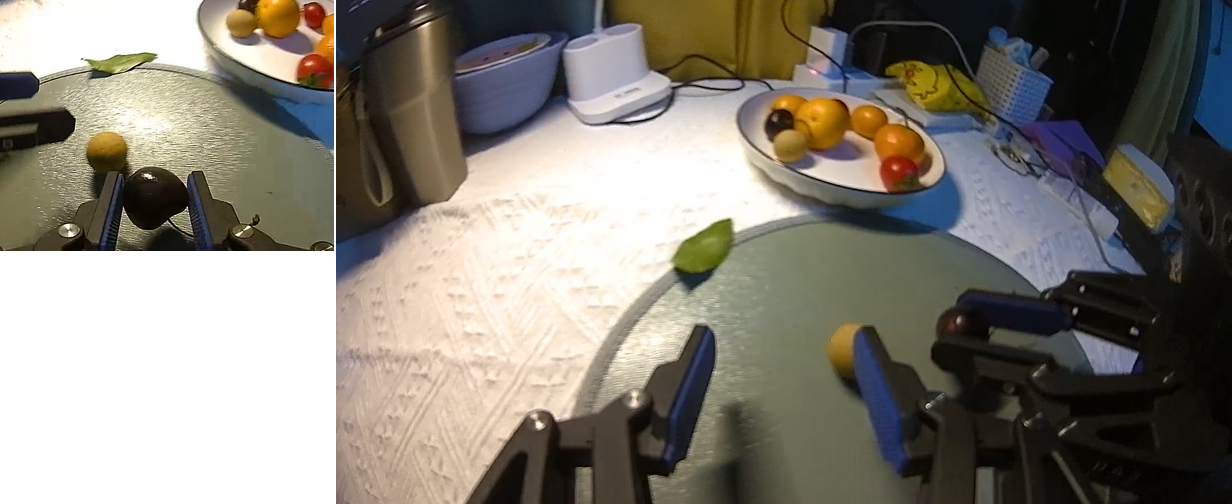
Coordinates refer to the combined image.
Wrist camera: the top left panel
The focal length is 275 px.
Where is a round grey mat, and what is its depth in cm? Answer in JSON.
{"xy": [247, 136], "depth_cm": 16.8}
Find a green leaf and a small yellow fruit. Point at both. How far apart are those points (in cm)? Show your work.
Green leaf: pixel (120, 61), depth ≈ 23.1 cm
Small yellow fruit: pixel (106, 150), depth ≈ 14.6 cm
Offset across the image ≈ 6.2 cm
Depth offset = 23.1 − 14.6 = 8.5 cm
Distance = √(offset across the image² + depth offset²) = √(6.2² + 8.5²) = 10.5 cm
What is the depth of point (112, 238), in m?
0.08
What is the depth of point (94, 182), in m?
0.15
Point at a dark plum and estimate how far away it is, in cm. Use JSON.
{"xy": [156, 202], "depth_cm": 11.0}
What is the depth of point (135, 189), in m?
0.11
